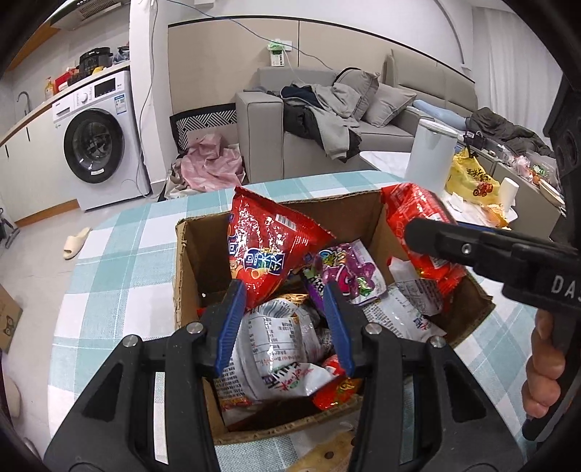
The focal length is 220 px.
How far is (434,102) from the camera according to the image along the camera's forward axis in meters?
1.776

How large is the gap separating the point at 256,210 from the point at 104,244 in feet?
1.025

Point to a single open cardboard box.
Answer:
[189,276]

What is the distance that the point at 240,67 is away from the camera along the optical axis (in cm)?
140.6

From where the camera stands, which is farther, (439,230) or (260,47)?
(260,47)

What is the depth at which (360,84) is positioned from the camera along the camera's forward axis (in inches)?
48.82

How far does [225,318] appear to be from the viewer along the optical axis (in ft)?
0.286

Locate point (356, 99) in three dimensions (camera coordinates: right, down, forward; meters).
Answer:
(0.483, -0.854, 1.264)

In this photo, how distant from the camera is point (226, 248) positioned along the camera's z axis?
19.0 cm

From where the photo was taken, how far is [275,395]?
0.091 metres

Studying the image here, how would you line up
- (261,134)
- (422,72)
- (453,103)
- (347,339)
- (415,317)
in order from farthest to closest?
(453,103)
(422,72)
(261,134)
(415,317)
(347,339)

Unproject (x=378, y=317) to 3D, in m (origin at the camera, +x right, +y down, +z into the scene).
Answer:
(0.073, 0.070, 0.152)

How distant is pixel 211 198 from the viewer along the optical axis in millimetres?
399

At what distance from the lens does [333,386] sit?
0.104 meters

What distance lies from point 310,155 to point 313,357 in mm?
1194

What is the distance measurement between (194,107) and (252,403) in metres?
1.914

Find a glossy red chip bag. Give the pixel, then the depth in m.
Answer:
(265, 251), 0.152 m

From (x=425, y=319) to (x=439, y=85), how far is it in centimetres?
283.8

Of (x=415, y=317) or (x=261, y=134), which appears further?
(x=261, y=134)
